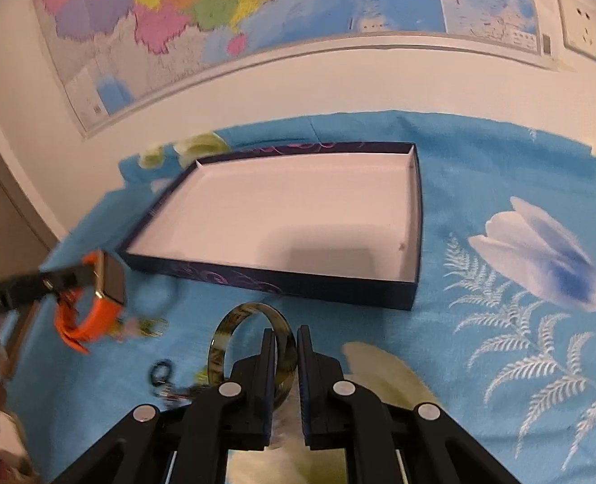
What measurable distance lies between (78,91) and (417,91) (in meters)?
0.687

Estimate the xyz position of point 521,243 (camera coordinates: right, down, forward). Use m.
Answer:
(0.195, -0.004, 0.182)

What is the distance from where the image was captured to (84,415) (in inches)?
5.91

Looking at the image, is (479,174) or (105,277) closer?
(105,277)

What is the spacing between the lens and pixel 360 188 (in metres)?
0.278

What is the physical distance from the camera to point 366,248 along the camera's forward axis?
22.0cm

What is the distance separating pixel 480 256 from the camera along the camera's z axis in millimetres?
186

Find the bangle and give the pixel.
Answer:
(223, 335)

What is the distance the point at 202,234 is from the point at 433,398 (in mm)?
261

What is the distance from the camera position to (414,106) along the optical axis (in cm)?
31.2

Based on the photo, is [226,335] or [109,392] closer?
[226,335]

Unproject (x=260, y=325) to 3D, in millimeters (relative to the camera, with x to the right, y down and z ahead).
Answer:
(-27, 60, 192)

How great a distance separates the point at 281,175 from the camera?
1.078 feet

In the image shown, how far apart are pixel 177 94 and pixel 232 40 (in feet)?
0.479

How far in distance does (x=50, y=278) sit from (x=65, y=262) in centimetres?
29.5

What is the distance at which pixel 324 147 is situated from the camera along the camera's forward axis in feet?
1.009

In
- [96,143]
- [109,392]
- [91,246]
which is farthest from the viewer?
[96,143]

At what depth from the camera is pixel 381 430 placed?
0.187 ft
